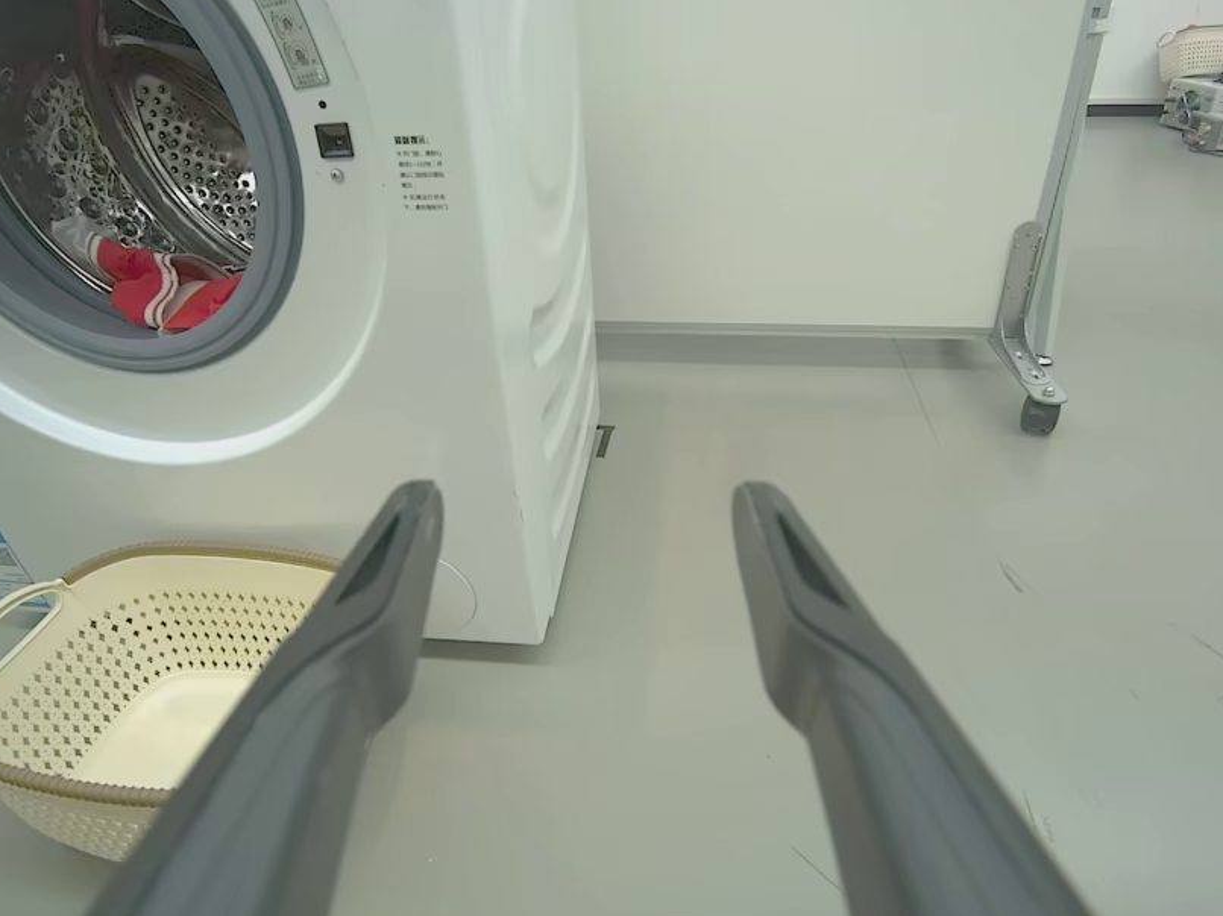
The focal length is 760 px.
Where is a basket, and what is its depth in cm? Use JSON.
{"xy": [82, 722], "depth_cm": 62.1}
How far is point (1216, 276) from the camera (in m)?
1.428
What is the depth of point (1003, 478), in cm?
93.0
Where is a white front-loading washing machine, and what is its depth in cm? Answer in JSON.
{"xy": [325, 188], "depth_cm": 49.0}
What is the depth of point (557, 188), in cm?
71.6
